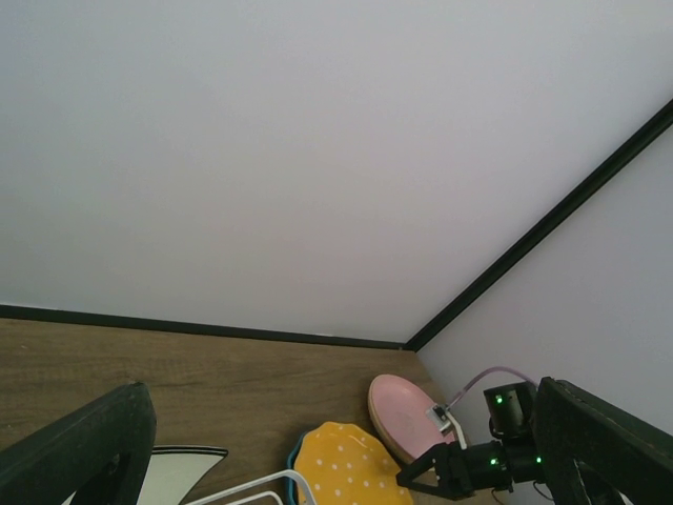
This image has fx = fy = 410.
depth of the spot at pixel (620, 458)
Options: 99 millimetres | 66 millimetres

66 millimetres

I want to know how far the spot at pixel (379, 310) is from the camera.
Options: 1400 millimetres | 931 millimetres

931 millimetres

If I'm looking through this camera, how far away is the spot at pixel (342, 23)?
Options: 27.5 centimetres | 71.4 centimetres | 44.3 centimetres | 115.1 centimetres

44.3 centimetres

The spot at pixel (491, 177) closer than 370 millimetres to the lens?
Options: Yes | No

No

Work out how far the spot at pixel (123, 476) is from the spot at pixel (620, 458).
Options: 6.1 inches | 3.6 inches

3.6 inches

